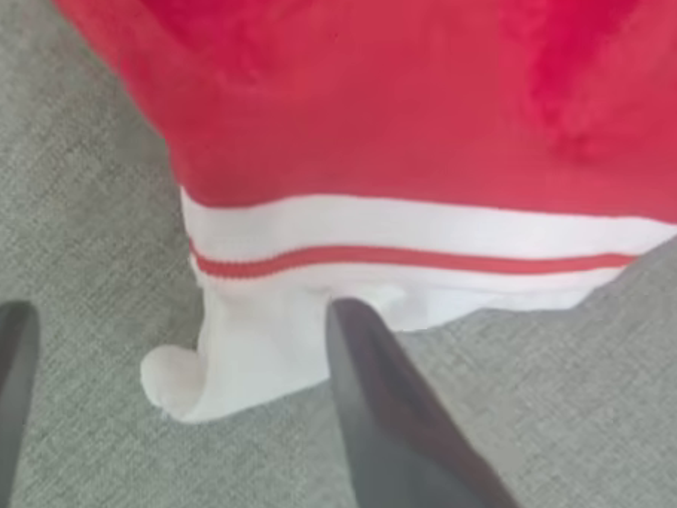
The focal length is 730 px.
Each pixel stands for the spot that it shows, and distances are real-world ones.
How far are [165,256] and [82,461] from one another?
0.165 ft

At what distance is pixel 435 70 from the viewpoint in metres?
0.126

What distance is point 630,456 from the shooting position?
0.190m

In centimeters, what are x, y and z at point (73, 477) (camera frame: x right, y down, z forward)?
(-5.9, 5.0, 15.6)

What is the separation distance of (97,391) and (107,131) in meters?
0.057

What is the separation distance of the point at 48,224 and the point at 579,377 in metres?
0.127

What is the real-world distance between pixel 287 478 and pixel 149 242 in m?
0.064

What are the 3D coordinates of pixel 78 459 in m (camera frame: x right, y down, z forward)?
(-0.058, 0.046, 0.155)

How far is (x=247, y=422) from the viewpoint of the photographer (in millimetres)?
162

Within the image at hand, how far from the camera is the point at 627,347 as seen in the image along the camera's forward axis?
7.18 inches

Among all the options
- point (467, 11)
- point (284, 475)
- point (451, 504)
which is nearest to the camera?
point (451, 504)

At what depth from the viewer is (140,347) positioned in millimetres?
154

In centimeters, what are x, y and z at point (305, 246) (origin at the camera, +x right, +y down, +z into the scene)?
(-0.6, -0.1, 12.5)

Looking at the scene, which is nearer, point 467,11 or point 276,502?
point 467,11

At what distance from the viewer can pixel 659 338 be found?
184 millimetres

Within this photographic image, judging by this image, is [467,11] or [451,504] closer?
[451,504]

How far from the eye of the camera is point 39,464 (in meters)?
0.153

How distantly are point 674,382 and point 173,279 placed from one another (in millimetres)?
123

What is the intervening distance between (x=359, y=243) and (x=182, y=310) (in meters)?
0.049

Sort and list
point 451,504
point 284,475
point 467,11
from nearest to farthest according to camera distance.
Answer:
point 451,504, point 467,11, point 284,475

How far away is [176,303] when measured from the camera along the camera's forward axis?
0.154m

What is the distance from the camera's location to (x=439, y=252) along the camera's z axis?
13.1 centimetres
